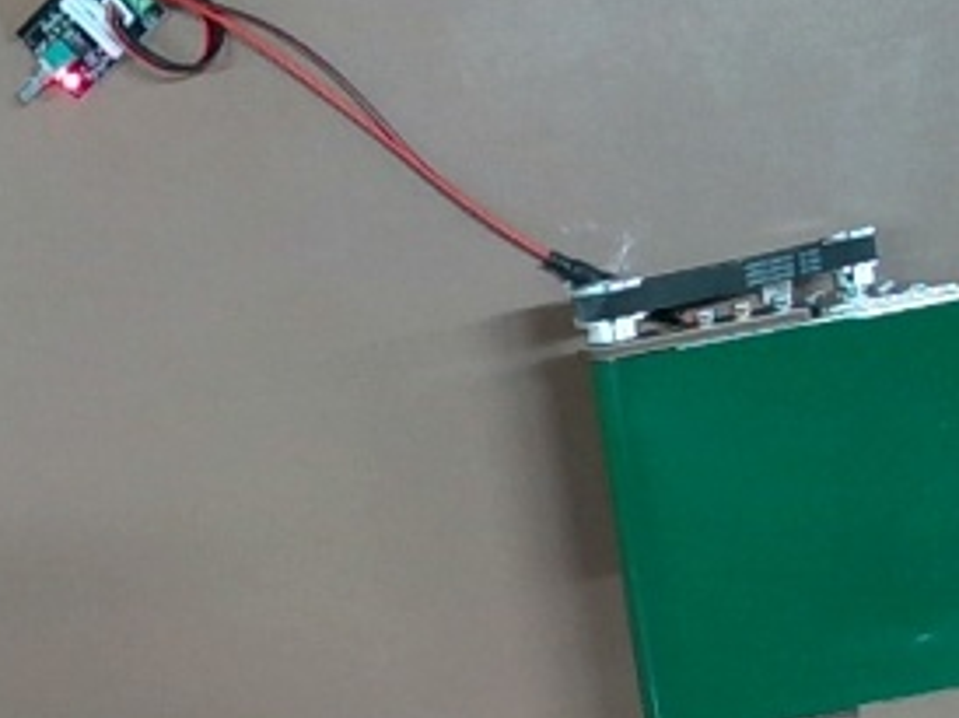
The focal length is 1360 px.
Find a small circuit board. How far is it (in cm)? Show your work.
Position in the image: (103, 5)
Endpoints: (46, 7), (108, 69)
Size in pixels = sqrt((108 - 46)^2 + (69 - 7)^2) = 88 px
Real size: about 3.3 cm
Depth = focal length * real size / size in pixels = 1360 * 3.3 / 88 = 51.0 cm
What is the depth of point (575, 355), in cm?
56.2
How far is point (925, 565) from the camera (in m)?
0.505
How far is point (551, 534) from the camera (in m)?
0.576
